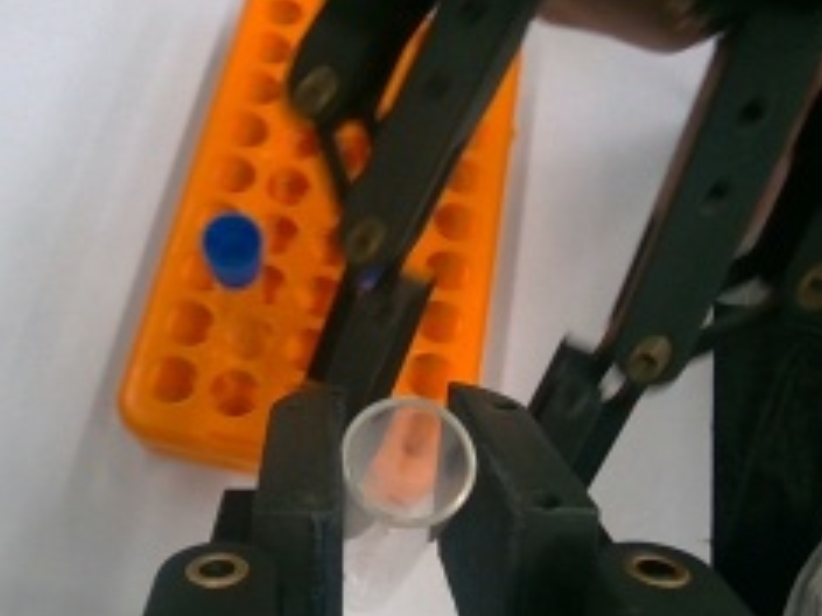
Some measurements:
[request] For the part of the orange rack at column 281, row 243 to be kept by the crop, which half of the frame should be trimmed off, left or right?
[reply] right
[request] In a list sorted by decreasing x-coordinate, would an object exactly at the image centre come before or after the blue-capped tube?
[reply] before
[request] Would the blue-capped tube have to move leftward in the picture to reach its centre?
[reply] no
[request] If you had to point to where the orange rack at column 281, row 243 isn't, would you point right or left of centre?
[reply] right
